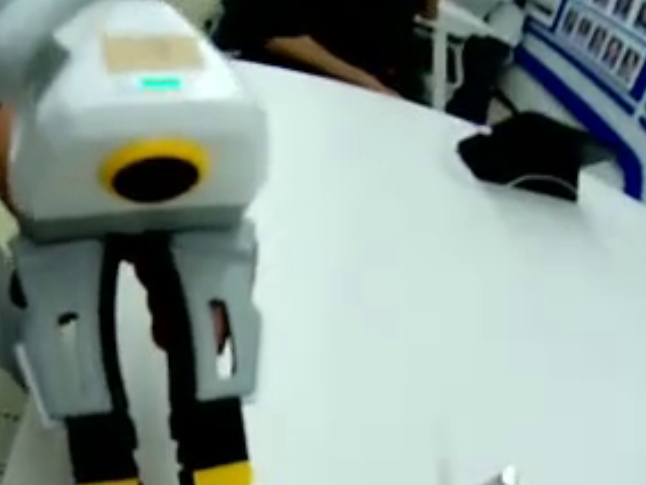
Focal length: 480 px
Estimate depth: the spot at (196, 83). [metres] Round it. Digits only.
0.10

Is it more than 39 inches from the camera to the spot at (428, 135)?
Nope

